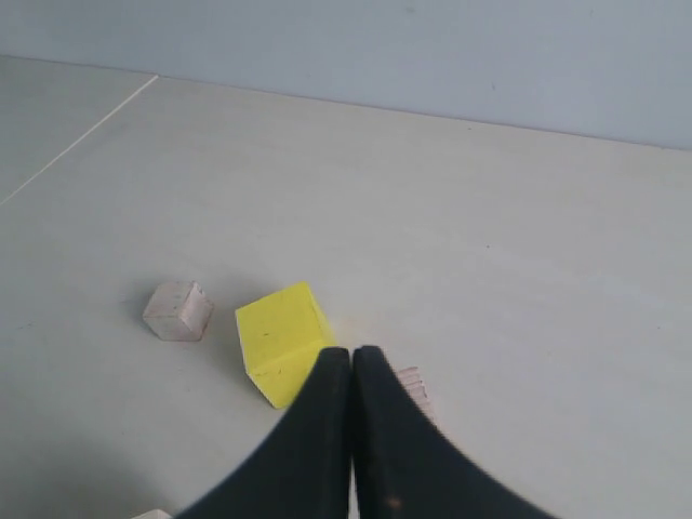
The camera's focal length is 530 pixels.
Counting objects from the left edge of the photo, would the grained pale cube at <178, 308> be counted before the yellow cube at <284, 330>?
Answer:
yes
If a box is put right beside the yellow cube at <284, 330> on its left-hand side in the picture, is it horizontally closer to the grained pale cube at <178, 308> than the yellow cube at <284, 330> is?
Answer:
yes
